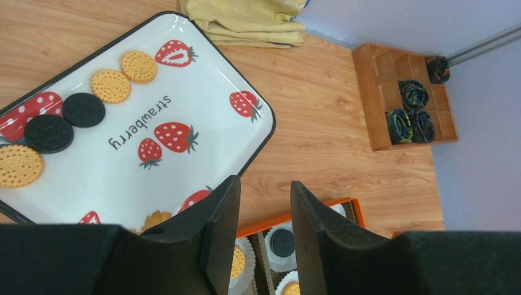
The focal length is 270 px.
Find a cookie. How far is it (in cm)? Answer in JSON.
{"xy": [20, 159], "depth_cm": 29.4}
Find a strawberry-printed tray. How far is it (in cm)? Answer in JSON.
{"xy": [176, 138], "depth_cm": 39.9}
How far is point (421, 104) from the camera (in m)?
0.663
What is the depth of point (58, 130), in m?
0.316
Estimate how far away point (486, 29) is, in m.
0.669
